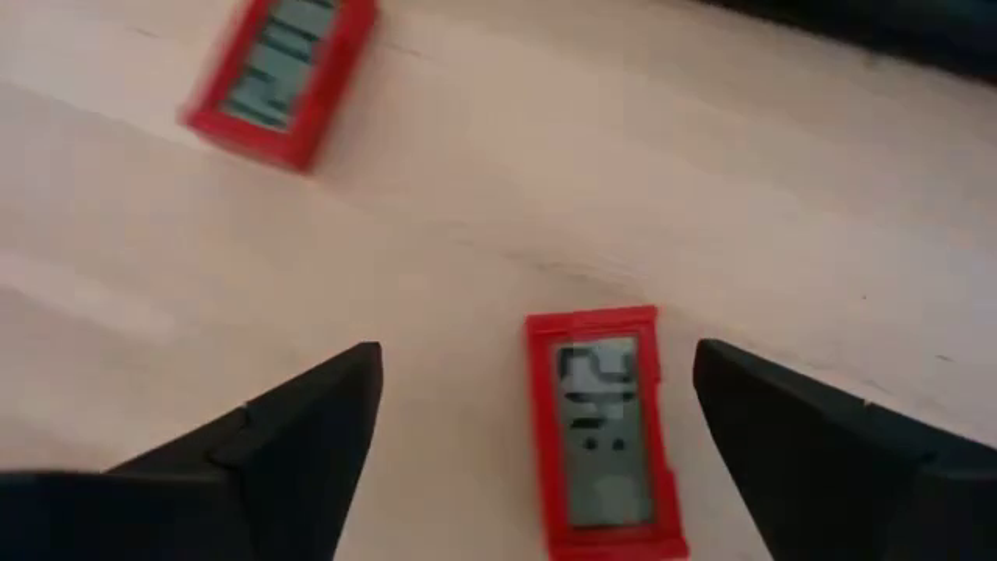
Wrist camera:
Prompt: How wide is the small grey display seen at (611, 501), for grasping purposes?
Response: 2.0 centimetres

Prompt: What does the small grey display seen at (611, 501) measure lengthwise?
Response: 4.5 centimetres

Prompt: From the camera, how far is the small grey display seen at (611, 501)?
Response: 12.3 centimetres

